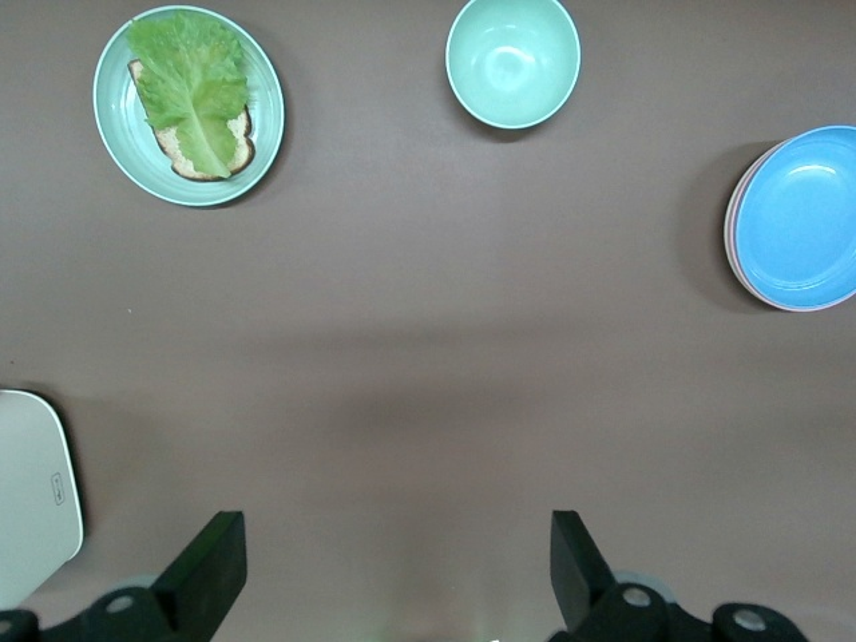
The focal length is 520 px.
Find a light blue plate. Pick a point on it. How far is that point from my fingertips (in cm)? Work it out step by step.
Where the fingertips would meet: pixel (399, 522), depth ≈ 16.4 cm
Light blue plate: pixel (795, 228), depth ≈ 58.8 cm
Forward = object depth - fingertip depth = 58.8 - 16.4 = 42.4 cm
Right of the fingertips ≈ 42.6 cm
Down from the fingertips ≈ -17.5 cm
Straight-line distance = √(forward² + right² + down²) = √(42.4² + 42.6² + (-17.5)²) = 62.6 cm
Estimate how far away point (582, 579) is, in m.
0.115
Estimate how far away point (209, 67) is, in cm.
53.0
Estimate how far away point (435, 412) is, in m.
0.638
